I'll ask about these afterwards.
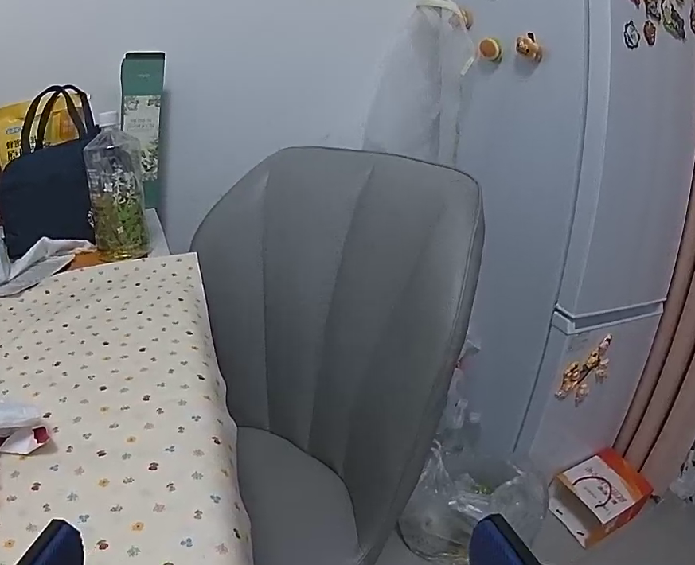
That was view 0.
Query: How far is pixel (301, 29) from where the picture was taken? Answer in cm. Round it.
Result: Around 108 centimeters
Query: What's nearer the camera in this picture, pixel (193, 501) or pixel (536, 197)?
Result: Pixel (193, 501)
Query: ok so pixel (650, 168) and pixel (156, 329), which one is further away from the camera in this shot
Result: Pixel (650, 168)
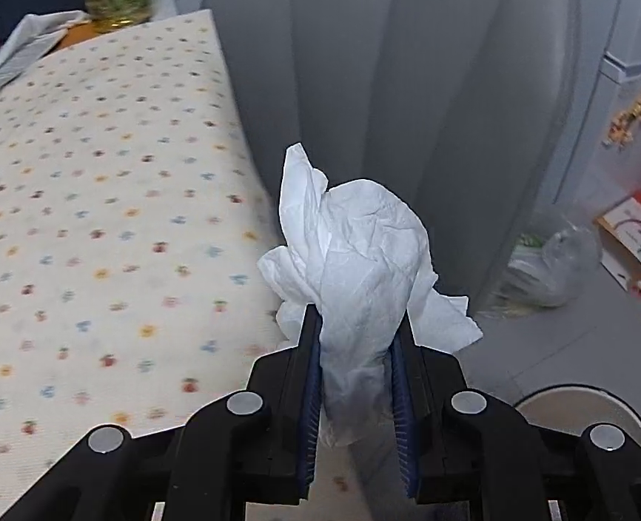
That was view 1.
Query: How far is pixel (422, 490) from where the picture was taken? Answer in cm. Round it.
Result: Around 7 centimeters
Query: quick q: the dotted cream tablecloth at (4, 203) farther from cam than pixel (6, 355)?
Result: Yes
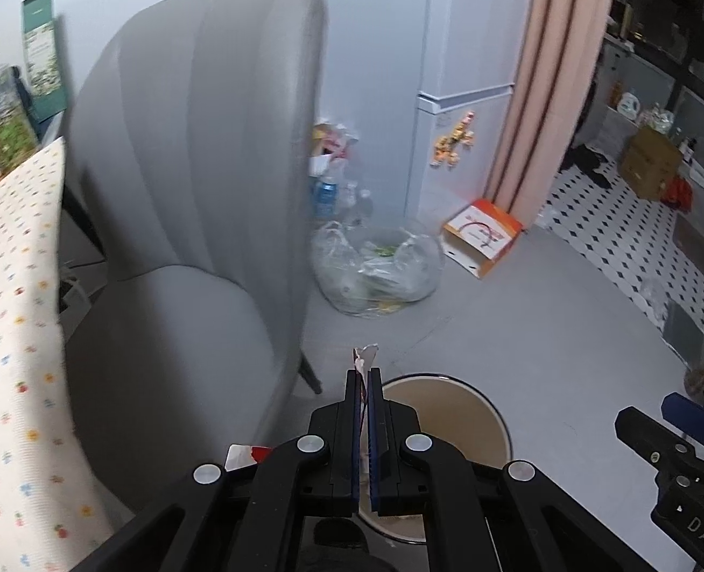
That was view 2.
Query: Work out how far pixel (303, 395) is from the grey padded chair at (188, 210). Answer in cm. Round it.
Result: Around 58 centimeters
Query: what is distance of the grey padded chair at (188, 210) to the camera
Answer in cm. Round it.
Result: Around 47 centimeters
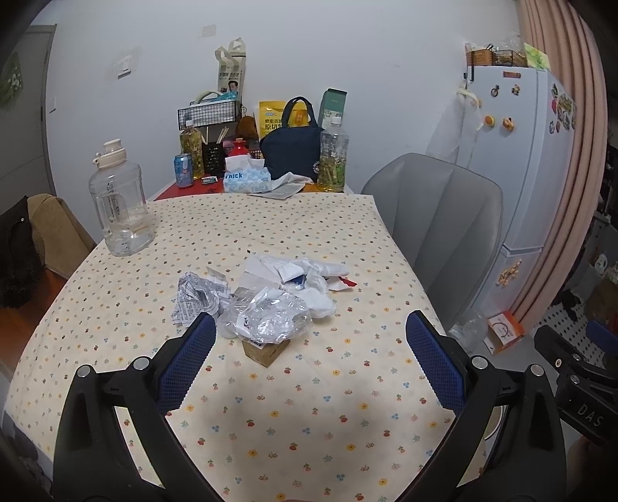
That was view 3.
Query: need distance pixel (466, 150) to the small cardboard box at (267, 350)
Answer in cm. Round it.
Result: Around 125 centimeters
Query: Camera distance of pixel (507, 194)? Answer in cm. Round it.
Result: Around 77 centimeters
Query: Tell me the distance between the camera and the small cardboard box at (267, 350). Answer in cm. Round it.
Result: Around 22 centimeters
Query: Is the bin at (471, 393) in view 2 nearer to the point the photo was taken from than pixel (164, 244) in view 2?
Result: Yes
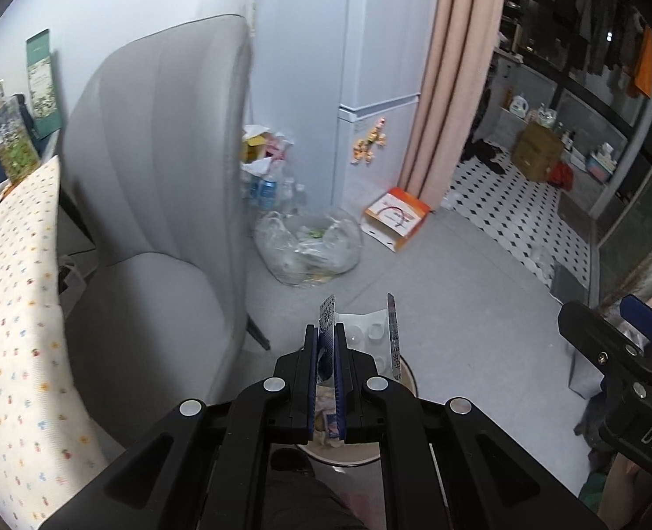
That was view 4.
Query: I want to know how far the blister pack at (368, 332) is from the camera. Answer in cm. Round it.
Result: Around 14 centimeters
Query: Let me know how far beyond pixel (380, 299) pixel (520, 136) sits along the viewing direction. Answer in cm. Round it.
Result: Around 85 centimeters
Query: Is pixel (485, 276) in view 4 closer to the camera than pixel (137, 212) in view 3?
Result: No
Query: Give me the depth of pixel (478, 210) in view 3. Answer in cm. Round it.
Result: Around 52 centimeters
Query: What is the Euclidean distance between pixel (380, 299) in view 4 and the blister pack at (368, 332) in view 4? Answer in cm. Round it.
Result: Around 89 centimeters
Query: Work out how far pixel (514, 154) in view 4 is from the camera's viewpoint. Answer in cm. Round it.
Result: Around 184 centimeters
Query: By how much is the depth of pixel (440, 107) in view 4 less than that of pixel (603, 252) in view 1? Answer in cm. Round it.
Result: 21 centimeters
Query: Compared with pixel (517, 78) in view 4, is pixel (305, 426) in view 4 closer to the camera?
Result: Yes
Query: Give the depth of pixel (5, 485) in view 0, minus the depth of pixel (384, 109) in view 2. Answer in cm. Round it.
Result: -54 centimeters
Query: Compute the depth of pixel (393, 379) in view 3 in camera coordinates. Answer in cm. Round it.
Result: Around 22 centimeters
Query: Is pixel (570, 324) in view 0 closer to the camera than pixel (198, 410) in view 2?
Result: No
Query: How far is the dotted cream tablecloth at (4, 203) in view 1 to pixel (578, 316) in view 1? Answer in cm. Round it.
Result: Around 116 centimeters
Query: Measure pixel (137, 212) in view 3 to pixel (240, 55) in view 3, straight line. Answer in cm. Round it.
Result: Around 83 centimeters
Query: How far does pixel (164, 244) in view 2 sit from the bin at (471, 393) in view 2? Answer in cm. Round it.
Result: Around 56 centimeters
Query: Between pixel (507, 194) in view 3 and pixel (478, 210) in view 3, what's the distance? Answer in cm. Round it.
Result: Around 52 centimeters
